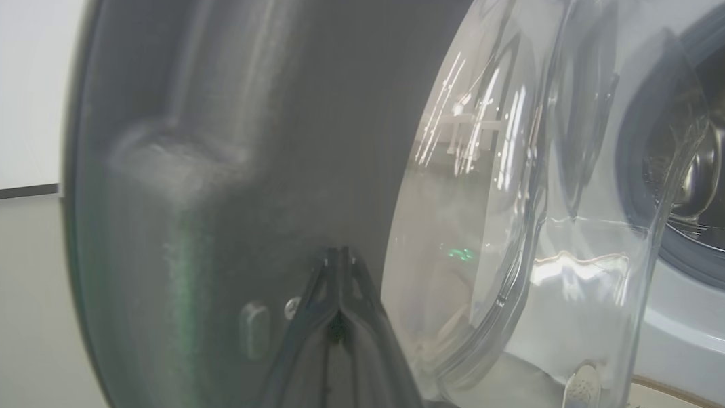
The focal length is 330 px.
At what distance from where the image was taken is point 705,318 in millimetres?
395

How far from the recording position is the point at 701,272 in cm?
38.1

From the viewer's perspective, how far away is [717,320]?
38.9 centimetres

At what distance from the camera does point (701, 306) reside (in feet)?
1.288
